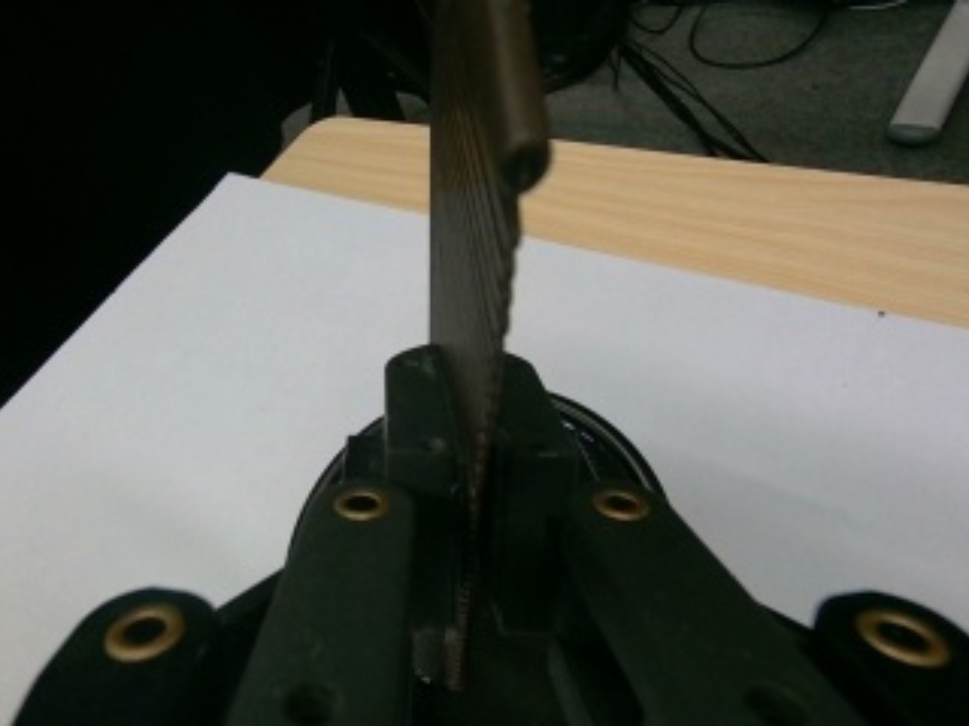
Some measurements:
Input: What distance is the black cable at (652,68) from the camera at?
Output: 1.391 m.
